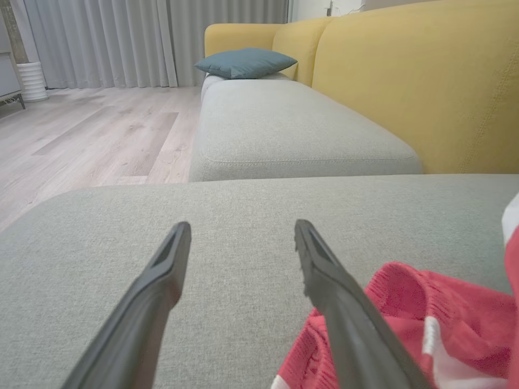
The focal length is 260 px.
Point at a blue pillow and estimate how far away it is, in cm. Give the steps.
Location: (252, 62)
Opposite edges: (197, 63), (295, 63)
Size in the image = 295 - 197 = 98 px
Real size: about 63.1 cm
Depth = focal length * real size / size in the image = 260 * 63.1 / 98 = 167.4 cm
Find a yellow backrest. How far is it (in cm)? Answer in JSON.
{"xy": [460, 71], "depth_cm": 55.6}
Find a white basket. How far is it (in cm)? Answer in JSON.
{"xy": [35, 93], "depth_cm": 262.1}
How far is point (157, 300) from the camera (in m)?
0.073
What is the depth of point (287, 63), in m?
1.618
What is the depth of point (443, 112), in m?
0.606
